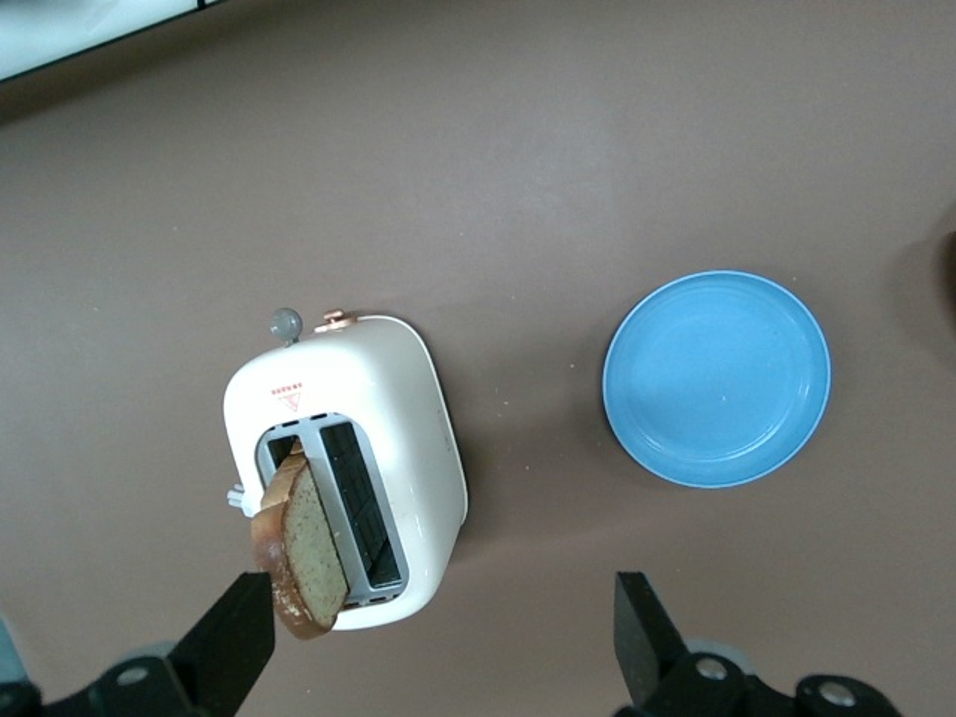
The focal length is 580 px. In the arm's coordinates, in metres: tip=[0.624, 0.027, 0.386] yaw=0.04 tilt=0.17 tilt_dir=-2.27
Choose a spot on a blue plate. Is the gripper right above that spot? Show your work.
Blue plate: at (719, 362)
Spot straight below the gripper: (518, 343)
Gap right in the image ≈ 0.184 m
Gap up in the image ≈ -0.016 m
Image right, in the arm's axes = (cos(yaw), sin(yaw)) = (cos(0.04), sin(0.04)) = (0.999, 0.040)
Image up, in the arm's axes = (-sin(yaw), cos(yaw)) = (-0.040, 0.999)
Move = gap right * image right + gap up * image up = 0.184 * (0.999, 0.040) + (-0.016) * (-0.040, 0.999) = (0.184, -0.009) m
Goal = tip + move = (0.624, 0.027) + (0.184, -0.009) = (0.808, 0.018) m
Distance to move = sqrt(0.184^2 + (-0.009)^2) = 0.184 m
Lined up (within 0.02 m)? 0.184 >= 0.02, so no
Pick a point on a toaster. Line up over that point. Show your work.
Toaster: at (353, 392)
Spot straight below the gripper: (518, 343)
Gap right in the image ≈ -0.107 m
Gap up in the image ≈ -0.006 m
Image right, in the arm's axes = (cos(yaw), sin(yaw)) = (cos(0.04), sin(0.04)) = (0.999, 0.040)
Image up, in the arm's axes = (-sin(yaw), cos(yaw)) = (-0.040, 0.999)
Move = gap right * image right + gap up * image up = -0.107 * (0.999, 0.040) + (-0.006) * (-0.040, 0.999) = (-0.107, -0.010) m
Goal = tip + move = (0.624, 0.027) + (-0.107, -0.010) = (0.517, 0.017) m
Distance to move = sqrt((-0.107)^2 + (-0.010)^2) = 0.107 m
Already lined up (within 0.02 m)? 0.107 >= 0.02, so no
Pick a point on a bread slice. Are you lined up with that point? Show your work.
Bread slice: at (293, 544)
Spot straight below the gripper: (518, 343)
Gap right in the image ≈ -0.132 m
Gap up in the image ≈ -0.091 m
Image right, in the arm's axes = (cos(yaw), sin(yaw)) = (cos(0.04), sin(0.04)) = (0.999, 0.040)
Image up, in the arm's axes = (-sin(yaw), cos(yaw)) = (-0.040, 0.999)
Move = gap right * image right + gap up * image up = -0.132 * (0.999, 0.040) + (-0.091) * (-0.040, 0.999) = (-0.128, -0.096) m
Goal = tip + move = (0.624, 0.027) + (-0.128, -0.096) = (0.496, -0.069) m
Distance to move = sqrt((-0.128)^2 + (-0.096)^2) = 0.160 m
Lined up (within 0.02 m)? 0.160 >= 0.02, so no
